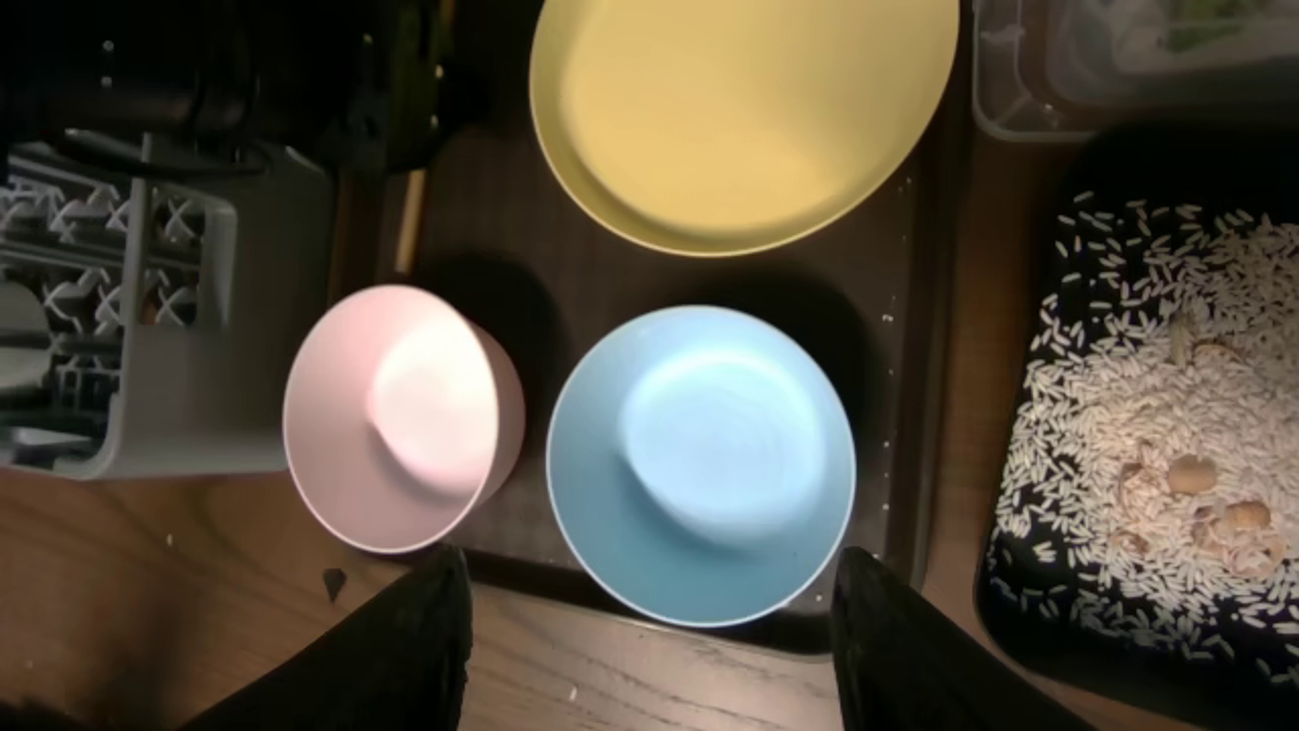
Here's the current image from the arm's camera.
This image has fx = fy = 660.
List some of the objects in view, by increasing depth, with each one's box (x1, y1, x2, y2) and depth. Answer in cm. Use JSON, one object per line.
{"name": "black tray", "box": [976, 128, 1299, 727], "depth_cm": 23.4}
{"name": "clear plastic container", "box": [974, 0, 1299, 142], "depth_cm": 25.7}
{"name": "blue bowl", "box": [548, 307, 854, 627], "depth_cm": 29.2}
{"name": "yellow bowl", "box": [530, 0, 960, 256], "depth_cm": 30.6}
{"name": "gray plastic dish rack", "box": [0, 144, 335, 479], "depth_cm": 30.8}
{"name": "dark brown tray", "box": [412, 0, 968, 654], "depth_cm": 33.4}
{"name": "pink bowl", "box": [284, 286, 524, 552], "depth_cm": 34.4}

